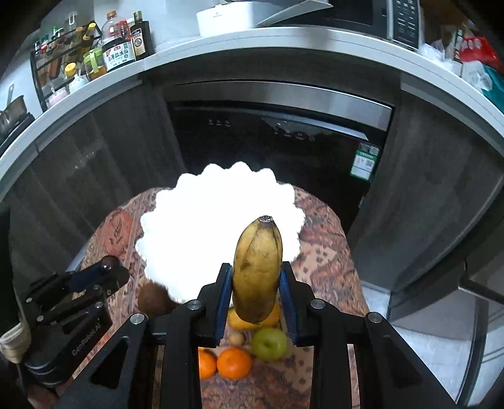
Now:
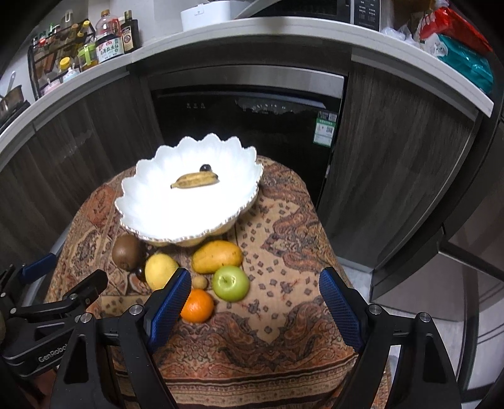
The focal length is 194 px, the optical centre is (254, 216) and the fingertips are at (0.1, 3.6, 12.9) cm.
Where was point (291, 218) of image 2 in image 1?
[329, 267]
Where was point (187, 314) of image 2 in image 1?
[223, 369]
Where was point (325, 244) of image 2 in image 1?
[359, 292]
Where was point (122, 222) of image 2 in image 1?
[146, 272]
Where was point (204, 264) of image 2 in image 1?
[241, 322]
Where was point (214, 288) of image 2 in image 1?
[252, 345]
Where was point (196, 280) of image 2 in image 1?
[233, 337]
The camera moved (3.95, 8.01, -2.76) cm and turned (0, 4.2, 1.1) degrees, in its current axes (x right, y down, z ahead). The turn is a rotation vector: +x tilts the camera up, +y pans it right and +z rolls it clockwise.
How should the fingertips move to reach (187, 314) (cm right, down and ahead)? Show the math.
In image 1: (223, 369)
Lens distortion: too large to triangulate
Estimated depth ~ 21.3 cm
Right of the camera ~ -8.5 cm
Down from the camera ~ 12.3 cm
Offset = (right, down, depth) - fingertips = (-8.5, 12.3, 21.3) - (0.1, 3.6, 12.9) = (-8.6, 8.7, 8.4) cm
Between the fingers? no
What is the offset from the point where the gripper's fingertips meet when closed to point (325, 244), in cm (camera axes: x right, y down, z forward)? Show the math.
In image 1: (359, 292)
Lens distortion: too large to triangulate
Estimated depth ~ 32.8 cm
Right of the camera ~ 12.7 cm
Down from the camera ~ 5.0 cm
Offset = (right, down, depth) - fingertips = (12.7, 5.0, 32.8) - (0.1, 3.6, 12.9) = (12.6, 1.4, 19.9) cm
Between the fingers? no
